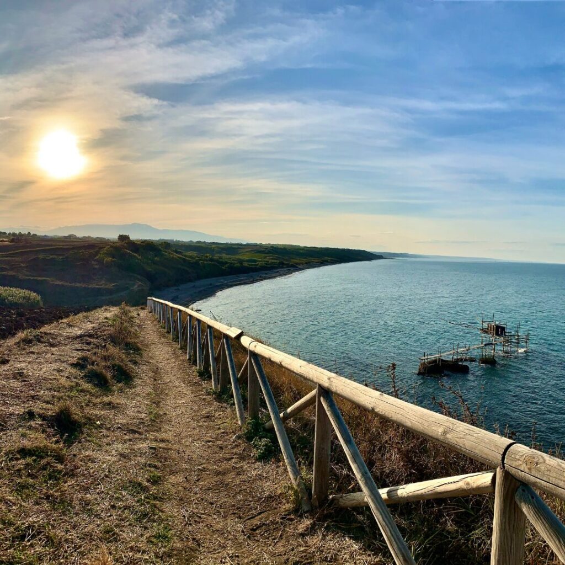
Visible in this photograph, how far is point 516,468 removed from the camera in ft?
7.91

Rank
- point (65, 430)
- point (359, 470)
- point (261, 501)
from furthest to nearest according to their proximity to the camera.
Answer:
point (65, 430)
point (261, 501)
point (359, 470)

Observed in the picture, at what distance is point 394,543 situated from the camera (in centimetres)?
329

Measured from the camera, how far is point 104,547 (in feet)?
12.0

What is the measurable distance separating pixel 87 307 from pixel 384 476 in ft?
89.8

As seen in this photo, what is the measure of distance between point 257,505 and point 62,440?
10.2 ft

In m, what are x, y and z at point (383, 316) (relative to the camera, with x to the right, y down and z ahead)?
(12.52, 4.22, 48.72)

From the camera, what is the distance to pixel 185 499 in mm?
4922

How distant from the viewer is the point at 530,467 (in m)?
2.34

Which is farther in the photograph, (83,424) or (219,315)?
(219,315)

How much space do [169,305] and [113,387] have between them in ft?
36.4

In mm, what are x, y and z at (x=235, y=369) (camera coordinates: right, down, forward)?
(-948, 1746, 7875)

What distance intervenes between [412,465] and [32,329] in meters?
14.1

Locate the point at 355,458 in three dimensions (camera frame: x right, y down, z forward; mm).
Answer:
(709, 1710, 3801)

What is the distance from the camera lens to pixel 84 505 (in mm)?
4414

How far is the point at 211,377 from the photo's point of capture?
408 inches

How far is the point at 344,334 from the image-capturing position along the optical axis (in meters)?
37.0

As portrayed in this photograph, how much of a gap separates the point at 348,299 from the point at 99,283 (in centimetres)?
3670

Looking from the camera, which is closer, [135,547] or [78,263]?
[135,547]

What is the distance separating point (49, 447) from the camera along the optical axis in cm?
535

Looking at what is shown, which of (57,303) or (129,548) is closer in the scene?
(129,548)

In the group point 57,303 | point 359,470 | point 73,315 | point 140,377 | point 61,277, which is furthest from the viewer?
point 61,277

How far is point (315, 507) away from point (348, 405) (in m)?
3.19
